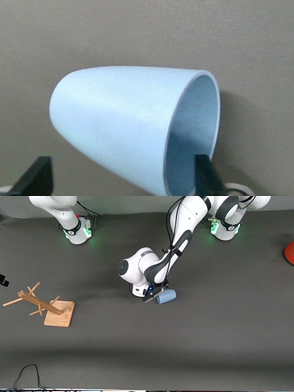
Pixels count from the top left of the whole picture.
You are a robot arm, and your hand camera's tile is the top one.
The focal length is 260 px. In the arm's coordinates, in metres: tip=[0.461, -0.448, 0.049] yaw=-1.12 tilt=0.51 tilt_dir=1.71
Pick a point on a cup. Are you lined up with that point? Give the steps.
Cup: pixel (119, 118)
Going straight down, the gripper lands at: (124, 174)
Gap right in the image: about 0.011 m
Gap up in the image: about 0.037 m
Image right, in the arm's axes = (cos(yaw), sin(yaw)) = (cos(-1.12), sin(-1.12)) = (0.436, -0.900)
Image up, in the arm's axes = (-sin(yaw), cos(yaw)) = (0.900, 0.436)
Move = gap right * image right + gap up * image up = 0.011 * (0.436, -0.900) + 0.037 * (0.900, 0.436) = (0.038, 0.006) m
Target = tip + move = (0.461, -0.448) + (0.038, 0.006) = (0.499, -0.442) m
Length of the move = sqrt(0.038^2 + 0.006^2) = 0.038 m
Lined up (within 0.02 m)? 0.038 >= 0.02, so no
